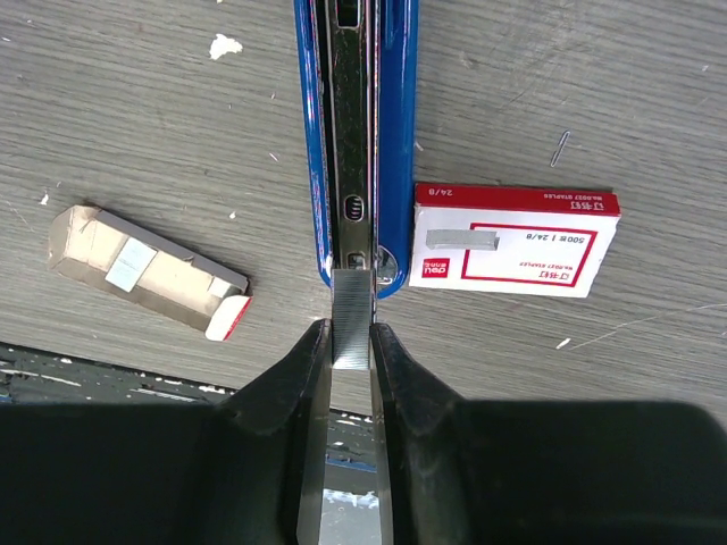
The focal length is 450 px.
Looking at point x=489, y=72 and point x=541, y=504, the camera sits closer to point x=541, y=504.
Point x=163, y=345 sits 24.2 centimetres from the camera.
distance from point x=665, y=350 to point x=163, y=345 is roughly 25.2 centimetres
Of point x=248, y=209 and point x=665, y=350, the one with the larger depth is point x=665, y=350.
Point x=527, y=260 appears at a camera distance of 16.3 centimetres.
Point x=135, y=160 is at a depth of 16.4 centimetres.
